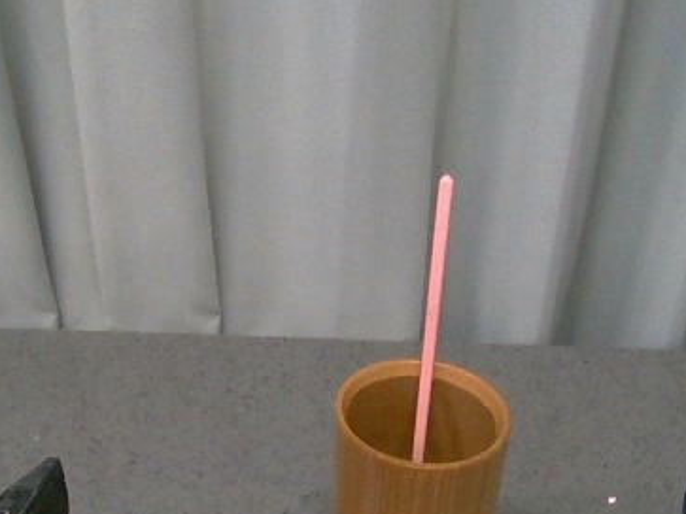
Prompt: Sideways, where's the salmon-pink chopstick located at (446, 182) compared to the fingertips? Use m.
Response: 0.065 meters to the right

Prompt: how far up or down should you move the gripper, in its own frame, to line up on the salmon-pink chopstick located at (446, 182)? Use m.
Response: 0.064 meters down

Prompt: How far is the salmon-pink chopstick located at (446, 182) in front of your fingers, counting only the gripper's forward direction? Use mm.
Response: roughly 282 millimeters

